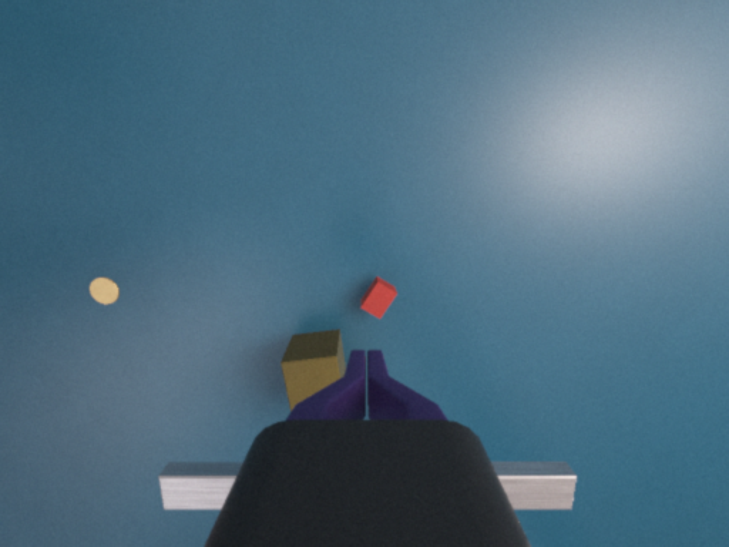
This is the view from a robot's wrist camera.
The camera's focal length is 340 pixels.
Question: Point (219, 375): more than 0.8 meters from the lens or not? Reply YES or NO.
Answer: NO

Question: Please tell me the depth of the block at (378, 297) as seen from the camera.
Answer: about 27.5 centimeters

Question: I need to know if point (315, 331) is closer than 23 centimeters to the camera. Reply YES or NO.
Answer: NO

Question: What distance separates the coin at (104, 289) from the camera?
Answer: about 28.6 centimeters

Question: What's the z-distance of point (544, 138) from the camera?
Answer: about 26.3 centimeters

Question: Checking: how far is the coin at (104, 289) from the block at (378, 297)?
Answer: about 23.1 centimeters

